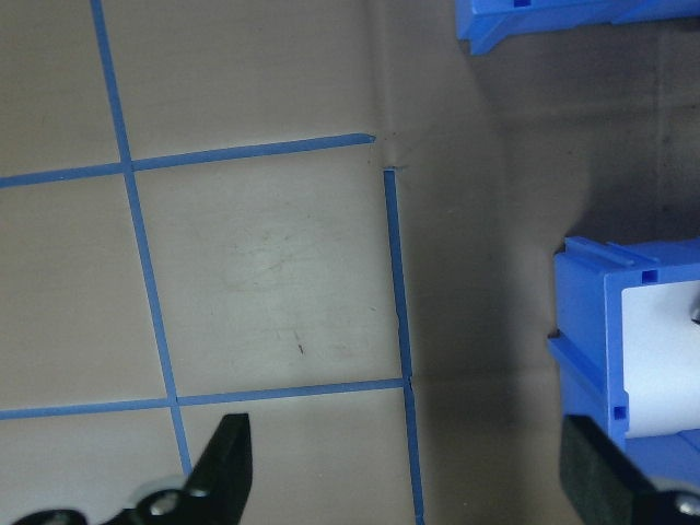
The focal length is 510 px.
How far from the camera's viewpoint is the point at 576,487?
13.0 cm

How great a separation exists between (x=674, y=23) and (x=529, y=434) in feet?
1.292

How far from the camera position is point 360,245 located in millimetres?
476

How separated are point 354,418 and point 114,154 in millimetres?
344

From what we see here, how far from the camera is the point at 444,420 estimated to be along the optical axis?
0.509 meters

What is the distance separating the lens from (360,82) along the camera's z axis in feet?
1.461

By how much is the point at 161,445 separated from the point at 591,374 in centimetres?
42.5

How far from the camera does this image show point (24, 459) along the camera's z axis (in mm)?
545

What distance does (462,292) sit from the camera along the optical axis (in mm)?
480

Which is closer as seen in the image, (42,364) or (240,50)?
(240,50)

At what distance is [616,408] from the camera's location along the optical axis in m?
0.359

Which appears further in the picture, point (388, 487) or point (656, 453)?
point (388, 487)

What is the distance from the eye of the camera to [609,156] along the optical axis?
1.468ft

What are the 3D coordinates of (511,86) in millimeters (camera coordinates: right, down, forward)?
(136, -153, 440)

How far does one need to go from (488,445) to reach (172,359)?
331 mm

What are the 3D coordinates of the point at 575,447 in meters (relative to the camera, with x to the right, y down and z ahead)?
(0.057, 0.048, 0.130)

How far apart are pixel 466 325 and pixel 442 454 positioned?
0.140m

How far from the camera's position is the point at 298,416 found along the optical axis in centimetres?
51.6

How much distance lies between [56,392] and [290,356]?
251mm

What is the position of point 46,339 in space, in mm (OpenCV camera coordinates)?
(-313, 78, 513)
